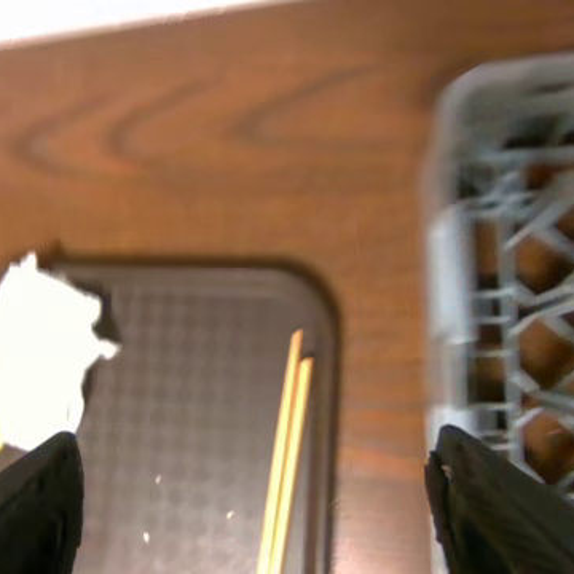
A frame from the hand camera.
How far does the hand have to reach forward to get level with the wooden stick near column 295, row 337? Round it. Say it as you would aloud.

Twenty-four centimetres

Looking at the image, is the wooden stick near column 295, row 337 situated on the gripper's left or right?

Right

